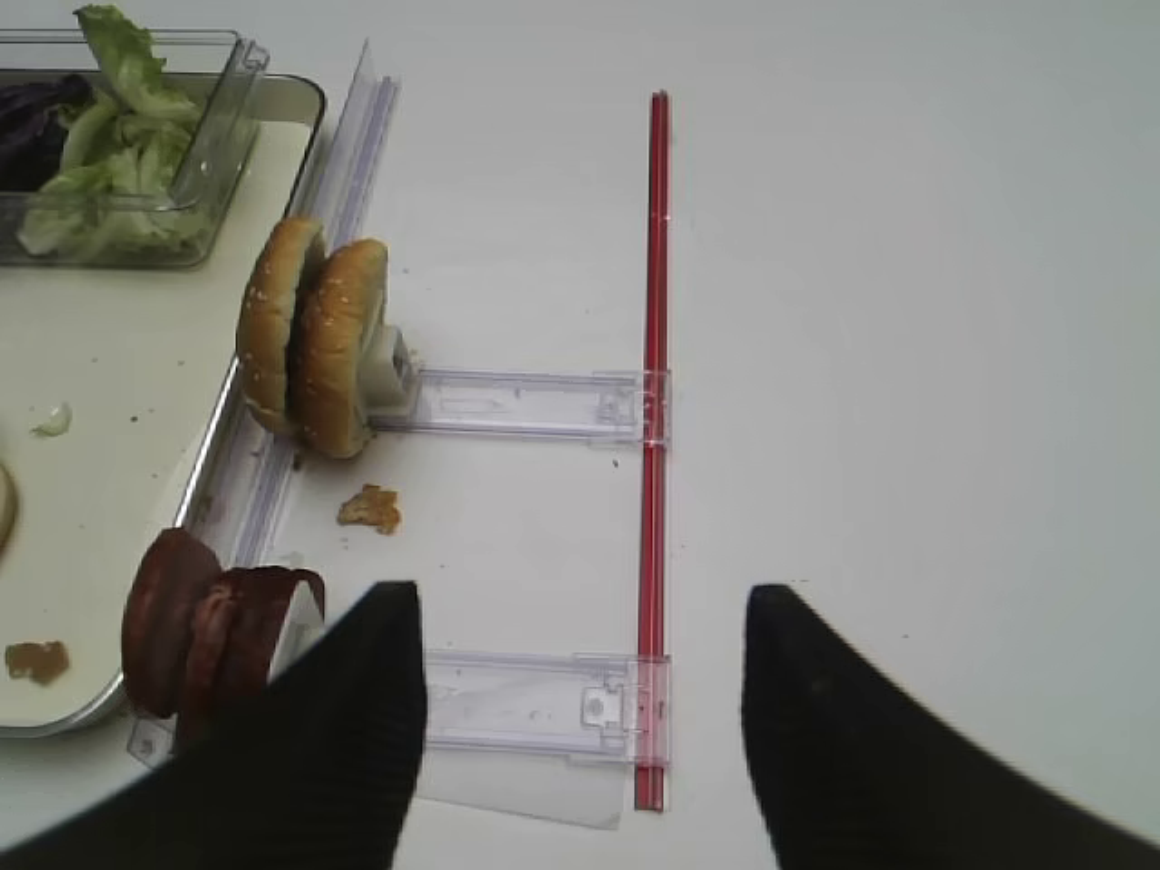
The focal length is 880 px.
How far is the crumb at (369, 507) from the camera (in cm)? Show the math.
Physical size ≈ 2.4 cm
Endpoints: (346, 502), (401, 514)
Size in pixels = √((401 − 346)² + (514 − 502)²) = 56 px
Depth = focal length × physical size ÷ size in pixels = 880 × 2.4 ÷ 56 = 37.7 cm
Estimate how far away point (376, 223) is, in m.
0.470
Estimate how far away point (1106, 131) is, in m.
0.510
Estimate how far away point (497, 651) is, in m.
0.338
